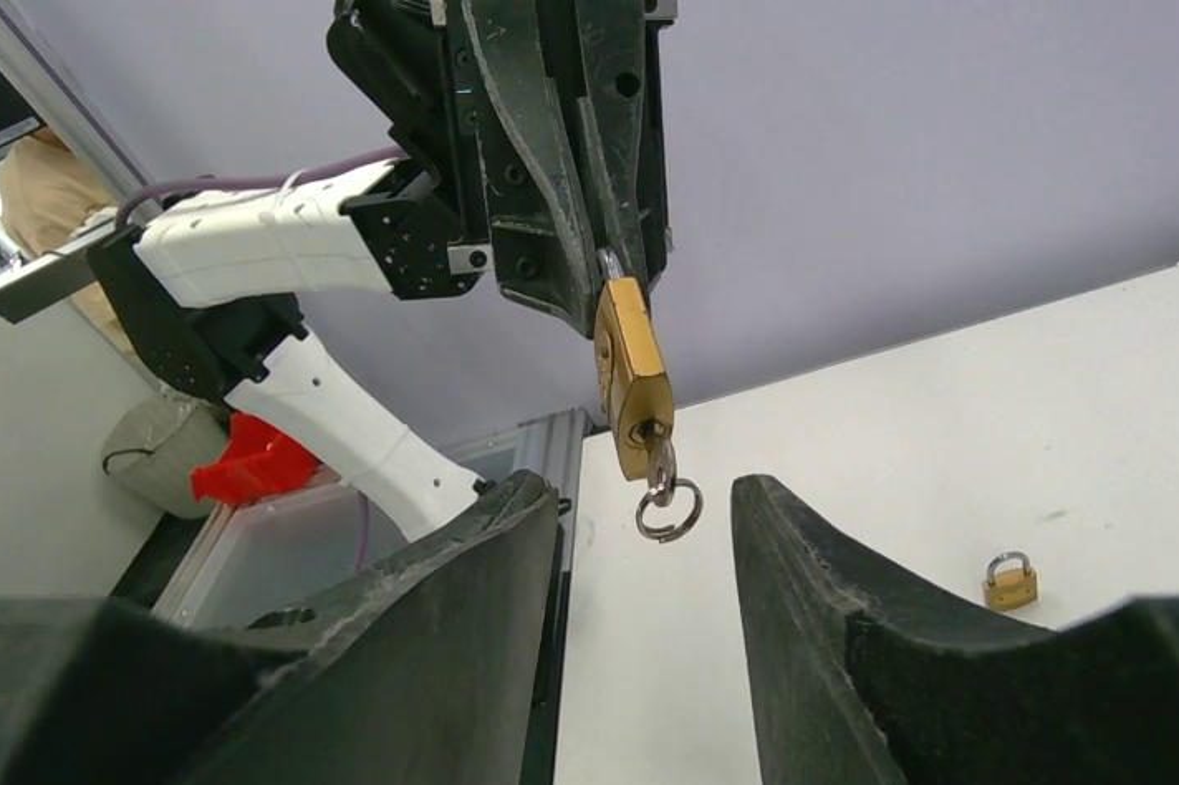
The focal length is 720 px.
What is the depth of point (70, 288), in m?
0.903
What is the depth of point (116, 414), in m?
2.445
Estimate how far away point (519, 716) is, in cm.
11.7
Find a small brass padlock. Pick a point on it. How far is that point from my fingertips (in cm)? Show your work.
Where the fingertips would meet: at (641, 481), depth ~ 14.9 cm
Small brass padlock: at (1012, 587), depth ~ 51.1 cm
Forward = object depth - fingertip depth = 51.1 - 14.9 = 36.2 cm
Right of the fingertips ~ 26.1 cm
Down from the fingertips ~ 12.1 cm
Distance = sqrt(forward**2 + right**2 + down**2) = sqrt(36.2**2 + 26.1**2 + 12.1**2) = 46.2 cm
